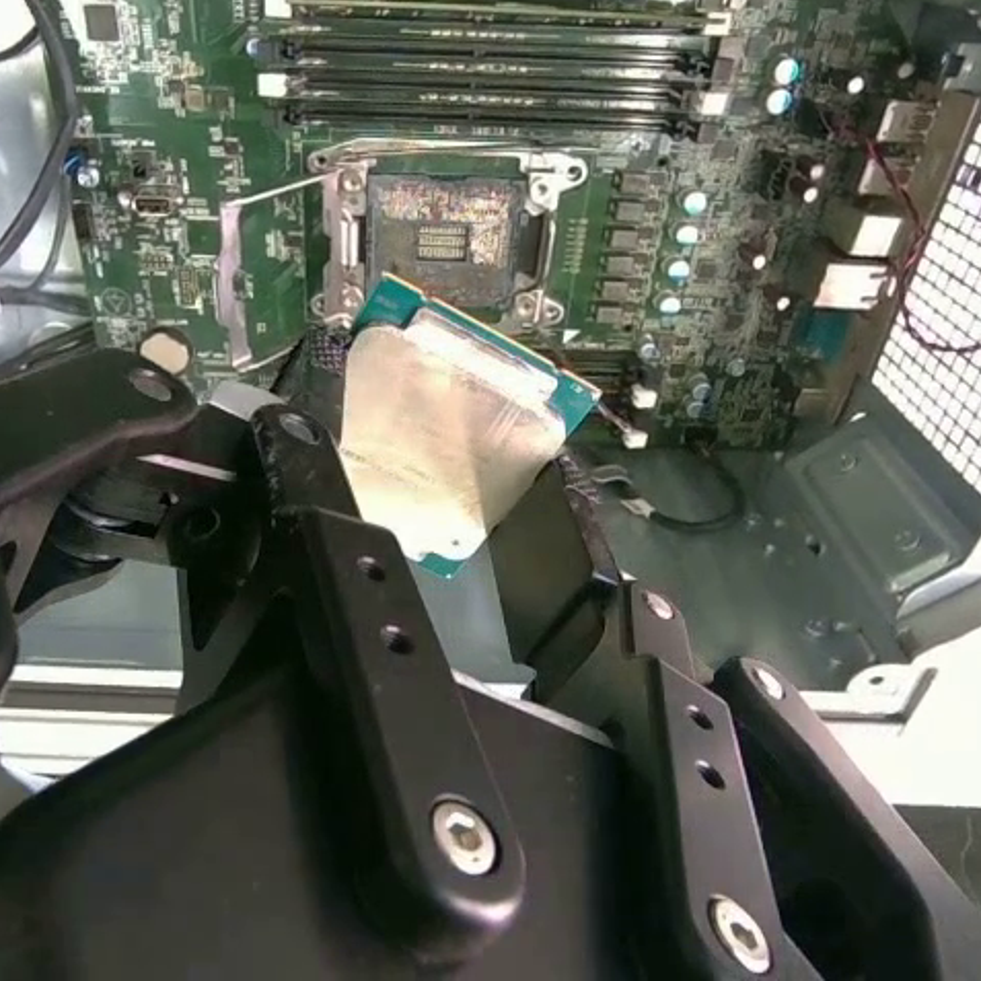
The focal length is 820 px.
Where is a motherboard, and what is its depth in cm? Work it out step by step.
Location: (628, 179)
Endpoints: (75, 221), (901, 221)
Size in pixels = 901 − 75 = 826 px
Physical size ≈ 30.0 cm
Depth = focal length × physical size / size in pixels = 820 × 30.0 / 826 = 29.8 cm
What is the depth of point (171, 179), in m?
0.30
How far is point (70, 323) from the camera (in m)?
0.36
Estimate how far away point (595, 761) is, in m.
0.09
